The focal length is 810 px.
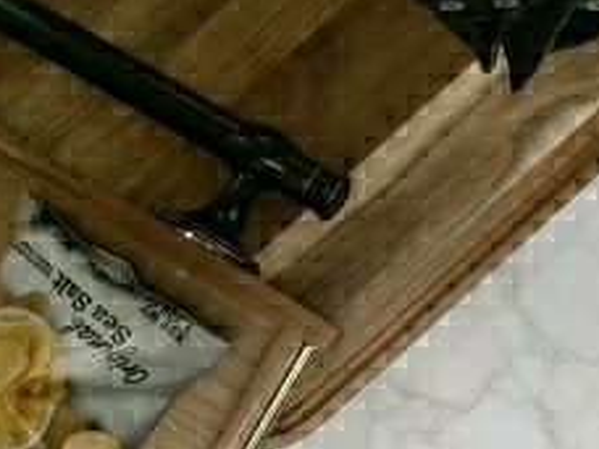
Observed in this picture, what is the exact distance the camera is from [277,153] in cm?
37.0

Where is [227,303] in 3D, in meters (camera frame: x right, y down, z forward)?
(-0.035, 0.038, 0.397)

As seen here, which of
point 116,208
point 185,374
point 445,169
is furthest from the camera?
point 445,169

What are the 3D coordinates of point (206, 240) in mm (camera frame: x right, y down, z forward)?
(-40, 7, 348)

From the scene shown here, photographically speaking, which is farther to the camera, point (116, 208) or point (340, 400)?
point (340, 400)

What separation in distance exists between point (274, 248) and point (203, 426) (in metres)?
0.098

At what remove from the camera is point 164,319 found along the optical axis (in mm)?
376

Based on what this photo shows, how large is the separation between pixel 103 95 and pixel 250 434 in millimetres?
210

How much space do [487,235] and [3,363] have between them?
24.5 centimetres

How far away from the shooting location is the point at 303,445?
43.7cm

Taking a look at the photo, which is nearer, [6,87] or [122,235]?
[122,235]

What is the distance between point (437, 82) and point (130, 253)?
0.610ft

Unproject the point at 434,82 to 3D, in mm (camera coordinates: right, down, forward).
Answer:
(74, -77, 438)

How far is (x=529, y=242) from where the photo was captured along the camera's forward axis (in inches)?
17.39

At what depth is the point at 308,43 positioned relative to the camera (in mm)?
448

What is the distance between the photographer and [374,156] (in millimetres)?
436

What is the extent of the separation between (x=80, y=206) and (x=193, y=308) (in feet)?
0.271

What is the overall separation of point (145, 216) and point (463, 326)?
0.629 feet

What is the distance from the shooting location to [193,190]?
44.3cm

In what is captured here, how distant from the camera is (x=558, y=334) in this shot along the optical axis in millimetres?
434

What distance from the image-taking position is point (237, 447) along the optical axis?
341 millimetres

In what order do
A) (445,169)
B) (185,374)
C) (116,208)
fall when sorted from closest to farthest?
(116,208), (185,374), (445,169)

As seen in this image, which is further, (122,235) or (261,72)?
(261,72)
